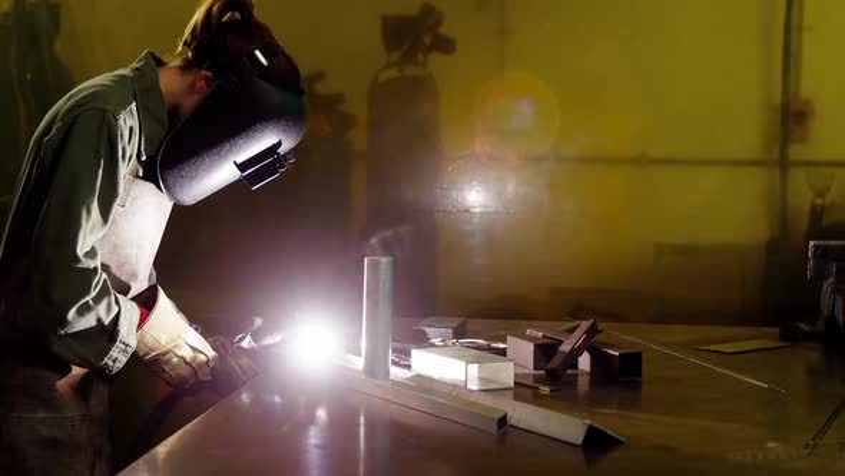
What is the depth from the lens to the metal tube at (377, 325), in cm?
139.9
